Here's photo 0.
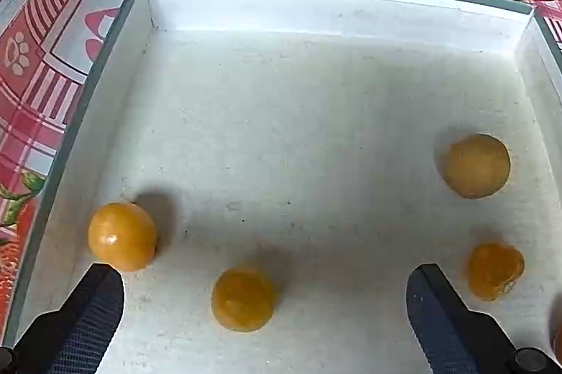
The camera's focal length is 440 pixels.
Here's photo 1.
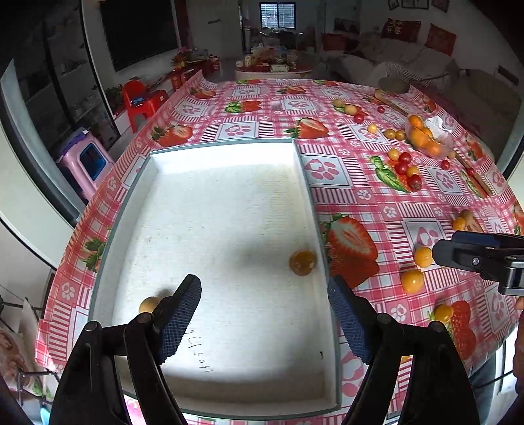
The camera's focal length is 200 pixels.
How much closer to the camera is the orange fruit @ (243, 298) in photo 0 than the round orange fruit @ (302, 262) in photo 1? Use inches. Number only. 1.3
